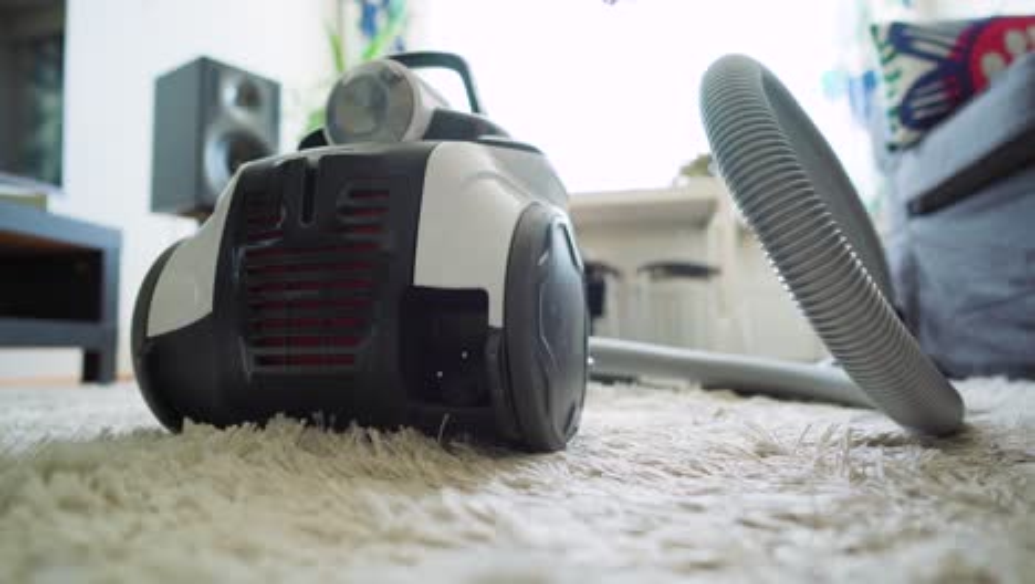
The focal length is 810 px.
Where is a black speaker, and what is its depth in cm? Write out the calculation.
Pixel: (208, 131)
Edges: (162, 211), (244, 71)
Size in pixels = √((244 − 162)² + (211 − 71)²) = 162 px
True size ≈ 30.9 cm
Depth = focal length × true size / size in pixels = 810 × 30.9 / 162 = 154.5 cm
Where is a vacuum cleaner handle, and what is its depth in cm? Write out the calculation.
Pixel: (445, 65)
Edges: (396, 54), (481, 100)
Size in pixels = √((481 − 396)² + (100 − 54)²) = 97 px
True size ≈ 8.3 cm
Depth = focal length × true size / size in pixels = 810 × 8.3 / 97 = 69.3 cm
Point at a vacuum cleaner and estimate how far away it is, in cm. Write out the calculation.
Pixel: (492, 273)
Edges: (140, 293), (883, 266)
Size in pixels = √((883 − 140)² + (293 − 266)²) = 743 px
True size ≈ 48.6 cm
Depth = focal length × true size / size in pixels = 810 × 48.6 / 743 = 53.0 cm
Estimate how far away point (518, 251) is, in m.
0.507
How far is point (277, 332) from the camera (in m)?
0.531
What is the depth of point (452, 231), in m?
0.515
